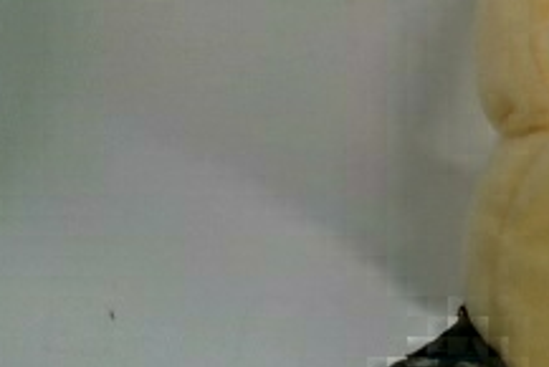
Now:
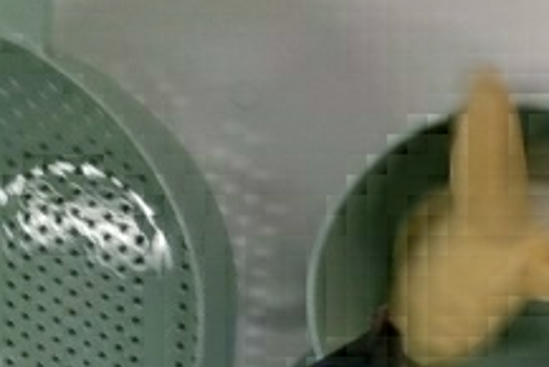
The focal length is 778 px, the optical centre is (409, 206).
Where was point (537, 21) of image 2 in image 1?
out of view
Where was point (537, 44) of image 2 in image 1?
out of view
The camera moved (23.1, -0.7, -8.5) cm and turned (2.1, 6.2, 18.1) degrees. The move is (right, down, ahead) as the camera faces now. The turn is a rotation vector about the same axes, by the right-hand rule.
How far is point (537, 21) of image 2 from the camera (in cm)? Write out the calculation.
Same point in image 1: out of view, so can't triangulate
Depth ~ 31.7 cm
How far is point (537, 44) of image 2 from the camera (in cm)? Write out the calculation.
Same point in image 1: out of view, so can't triangulate
Depth ~ 31.6 cm
